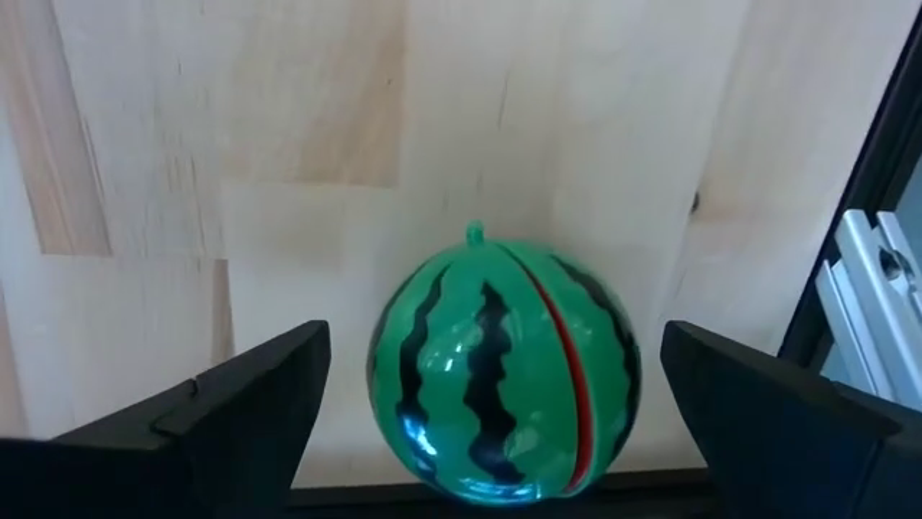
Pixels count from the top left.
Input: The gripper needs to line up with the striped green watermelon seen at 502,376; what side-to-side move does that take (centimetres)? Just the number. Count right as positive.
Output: -0.3
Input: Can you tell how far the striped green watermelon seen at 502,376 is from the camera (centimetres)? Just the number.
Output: 9.2
